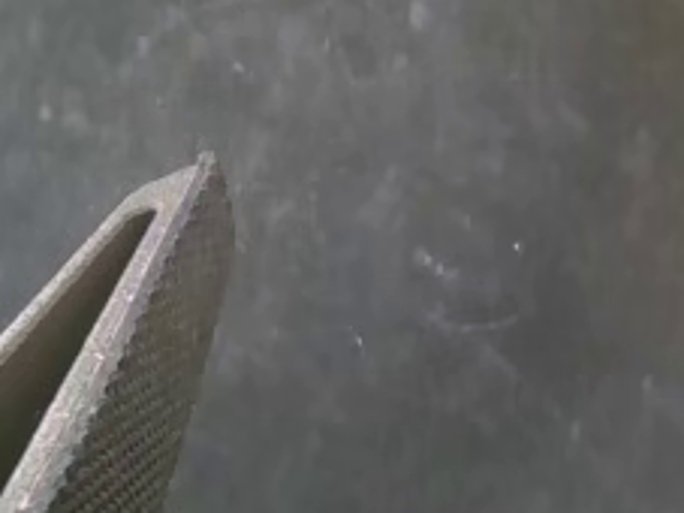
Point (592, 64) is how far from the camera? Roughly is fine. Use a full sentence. Judging by eye, point (592, 64) is 11 inches from the camera.
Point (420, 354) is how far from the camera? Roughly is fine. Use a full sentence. Judging by eye, point (420, 354) is 11 inches from the camera.
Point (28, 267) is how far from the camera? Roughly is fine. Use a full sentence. Judging by eye, point (28, 267) is 14 inches from the camera.
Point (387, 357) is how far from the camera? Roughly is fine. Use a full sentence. Judging by eye, point (387, 357) is 11 inches from the camera.
